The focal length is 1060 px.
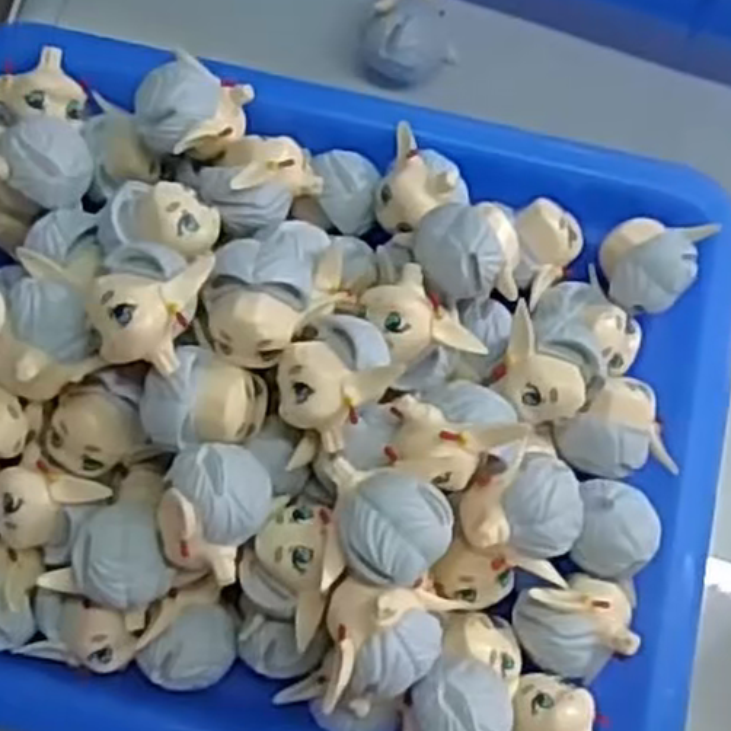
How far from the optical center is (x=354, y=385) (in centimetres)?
23.3

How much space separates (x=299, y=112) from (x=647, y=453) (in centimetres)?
12.7

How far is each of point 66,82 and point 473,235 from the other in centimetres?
11.7

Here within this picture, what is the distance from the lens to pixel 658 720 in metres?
0.252

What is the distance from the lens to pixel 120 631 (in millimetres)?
249

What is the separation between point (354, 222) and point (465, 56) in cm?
7.2

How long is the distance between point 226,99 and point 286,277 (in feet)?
0.201

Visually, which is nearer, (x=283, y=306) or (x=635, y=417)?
(x=283, y=306)

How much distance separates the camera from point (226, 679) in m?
0.262

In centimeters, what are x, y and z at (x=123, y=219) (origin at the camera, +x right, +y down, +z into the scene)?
(-5.8, -3.5, 25.0)

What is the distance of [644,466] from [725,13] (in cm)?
13.1

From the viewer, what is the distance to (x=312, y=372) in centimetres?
23.1

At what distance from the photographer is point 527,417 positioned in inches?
10.02

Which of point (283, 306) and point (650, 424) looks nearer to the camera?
point (283, 306)

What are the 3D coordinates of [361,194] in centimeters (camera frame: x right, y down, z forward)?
(-0.1, -4.5, 27.5)

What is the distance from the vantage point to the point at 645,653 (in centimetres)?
25.8

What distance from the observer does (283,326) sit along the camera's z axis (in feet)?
0.779

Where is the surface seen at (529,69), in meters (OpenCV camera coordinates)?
(0.049, -0.089, 0.315)

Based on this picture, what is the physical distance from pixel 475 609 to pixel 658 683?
46 mm

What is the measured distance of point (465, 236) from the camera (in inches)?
9.85
